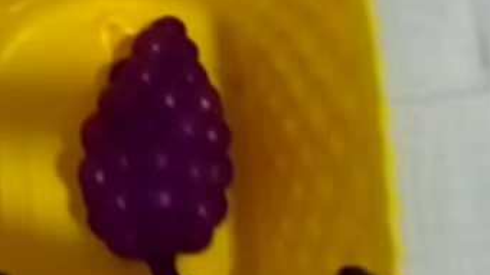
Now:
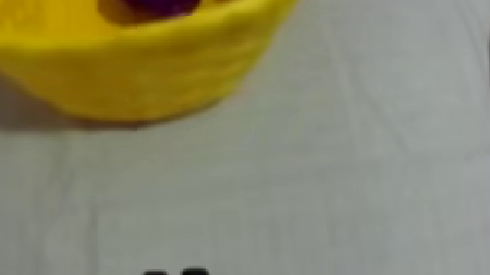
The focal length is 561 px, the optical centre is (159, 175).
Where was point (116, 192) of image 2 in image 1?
out of view
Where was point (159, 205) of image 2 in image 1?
out of view
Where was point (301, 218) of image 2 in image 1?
out of view
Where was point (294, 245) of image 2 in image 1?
out of view
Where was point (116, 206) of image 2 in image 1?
out of view
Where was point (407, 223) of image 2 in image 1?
out of view
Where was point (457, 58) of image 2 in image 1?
out of view
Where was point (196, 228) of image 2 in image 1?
out of view
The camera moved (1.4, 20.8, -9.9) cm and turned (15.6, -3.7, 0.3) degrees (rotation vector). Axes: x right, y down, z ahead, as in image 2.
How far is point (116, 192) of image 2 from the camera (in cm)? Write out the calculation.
In image 1: out of view, so can't triangulate
Depth by eye ≈ 33.0 cm
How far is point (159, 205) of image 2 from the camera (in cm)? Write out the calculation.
In image 1: out of view, so can't triangulate
Depth by eye ≈ 32.5 cm
